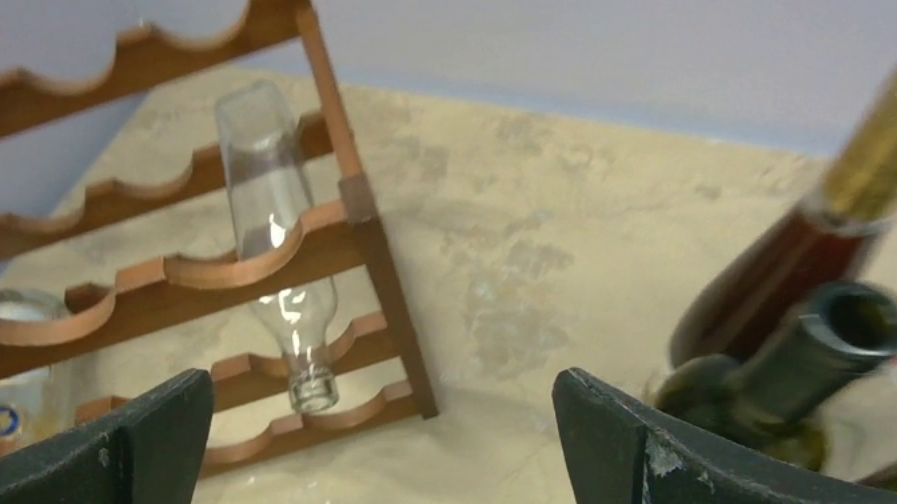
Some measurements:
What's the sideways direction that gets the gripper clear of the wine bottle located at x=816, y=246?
left

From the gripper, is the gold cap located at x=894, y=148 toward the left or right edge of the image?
right

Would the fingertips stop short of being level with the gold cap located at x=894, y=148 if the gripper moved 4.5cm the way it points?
yes

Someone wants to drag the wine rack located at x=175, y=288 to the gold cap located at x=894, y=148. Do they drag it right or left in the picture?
right

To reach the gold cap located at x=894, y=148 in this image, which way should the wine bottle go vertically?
up

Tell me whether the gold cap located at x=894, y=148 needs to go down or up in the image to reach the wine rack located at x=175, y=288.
down

